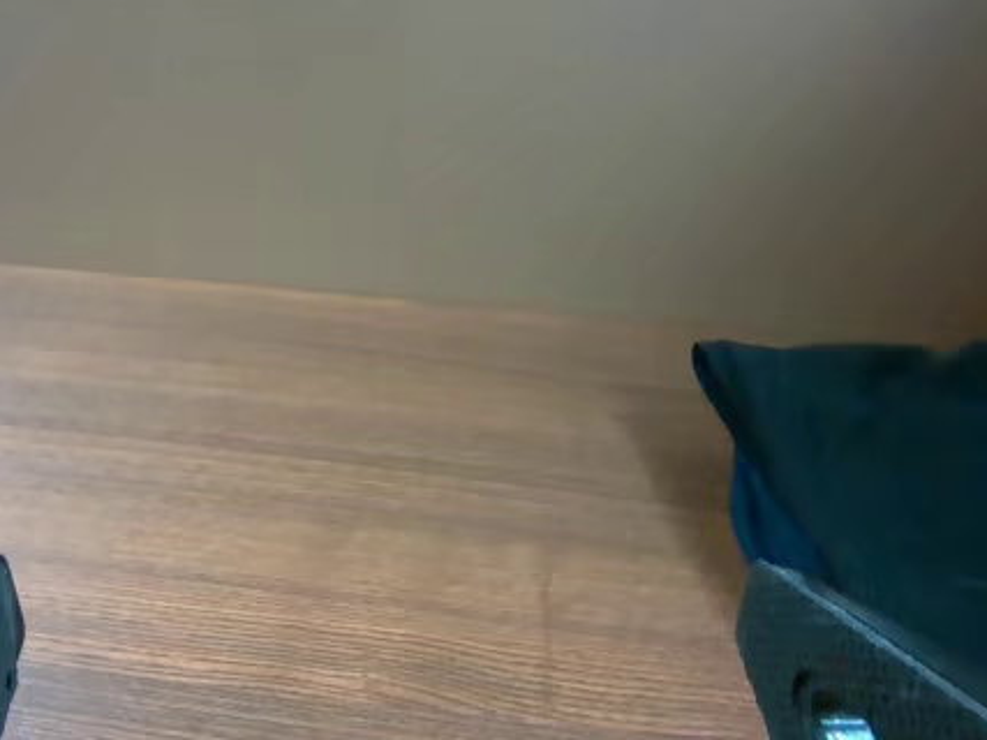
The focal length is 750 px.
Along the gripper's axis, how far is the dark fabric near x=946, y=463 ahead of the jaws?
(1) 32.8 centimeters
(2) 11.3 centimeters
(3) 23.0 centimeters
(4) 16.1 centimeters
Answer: (3) 23.0 centimeters
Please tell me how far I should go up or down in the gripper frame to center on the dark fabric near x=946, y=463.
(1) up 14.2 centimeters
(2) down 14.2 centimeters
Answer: (2) down 14.2 centimeters
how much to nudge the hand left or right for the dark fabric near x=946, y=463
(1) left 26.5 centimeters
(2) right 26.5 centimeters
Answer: (2) right 26.5 centimeters
